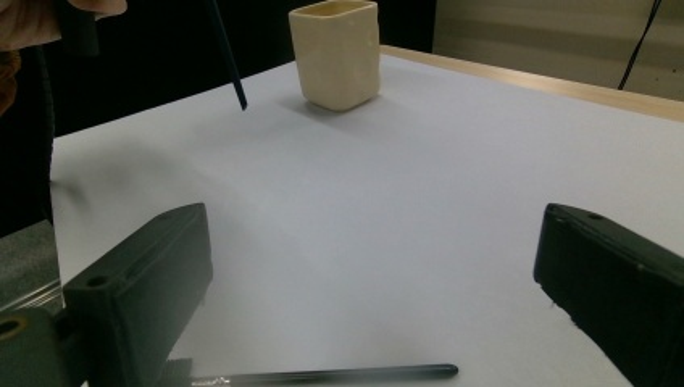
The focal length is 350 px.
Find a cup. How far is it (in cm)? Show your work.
Location: (337, 54)
Endpoints: (295, 58), (379, 52)
Size in pixels = √((379 - 295)² + (58 - 52)²) = 84 px
Physical size ≈ 10.0 cm
Depth = focal length × physical size / size in pixels = 350 × 10.0 / 84 = 41.7 cm
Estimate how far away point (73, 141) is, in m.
0.467
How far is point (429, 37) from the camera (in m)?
1.386
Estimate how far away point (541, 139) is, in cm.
33.0
